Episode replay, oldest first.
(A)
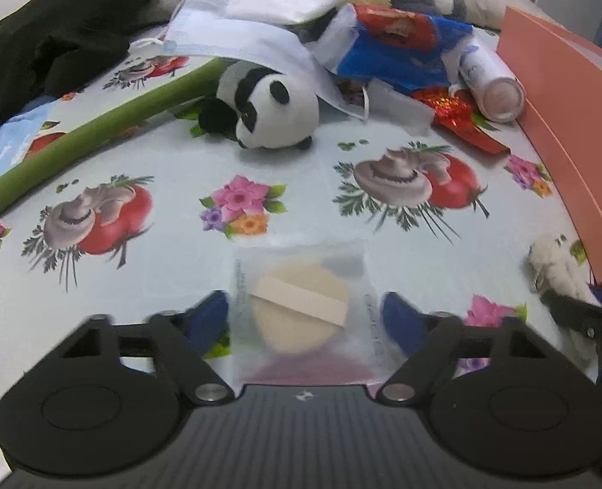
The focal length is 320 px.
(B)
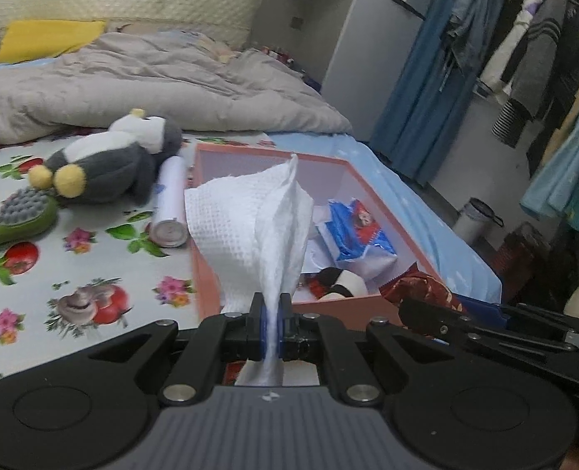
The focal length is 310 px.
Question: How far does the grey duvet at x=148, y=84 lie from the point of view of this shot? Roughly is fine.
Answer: 68 centimetres.

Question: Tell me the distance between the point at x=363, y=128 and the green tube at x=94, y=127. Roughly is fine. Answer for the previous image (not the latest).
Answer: 25 centimetres.

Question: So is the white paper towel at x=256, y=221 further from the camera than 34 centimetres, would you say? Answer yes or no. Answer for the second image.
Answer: No.

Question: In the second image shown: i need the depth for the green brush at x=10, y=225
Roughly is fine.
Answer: 33 centimetres.

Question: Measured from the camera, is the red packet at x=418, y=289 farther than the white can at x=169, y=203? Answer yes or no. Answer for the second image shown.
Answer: No.

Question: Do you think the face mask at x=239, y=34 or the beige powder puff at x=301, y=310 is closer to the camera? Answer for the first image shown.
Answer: The beige powder puff.

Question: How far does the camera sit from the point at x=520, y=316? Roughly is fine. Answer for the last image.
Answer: 16 centimetres.

